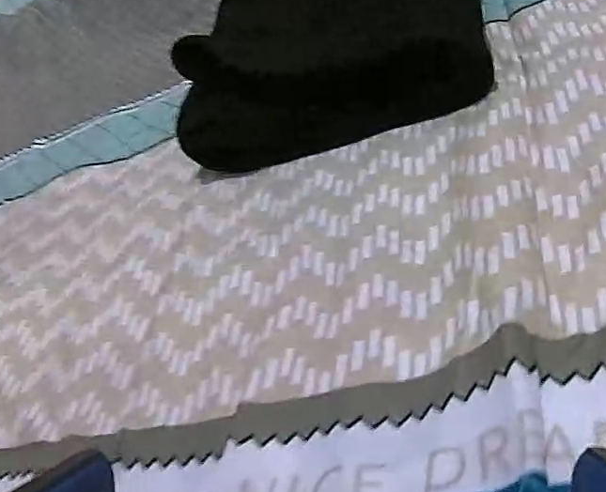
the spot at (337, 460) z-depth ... 26 centimeters.
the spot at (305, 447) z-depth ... 27 centimeters.
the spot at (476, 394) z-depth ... 25 centimeters.
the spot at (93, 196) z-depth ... 52 centimeters.
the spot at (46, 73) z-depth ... 73 centimeters.
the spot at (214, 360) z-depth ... 34 centimeters.
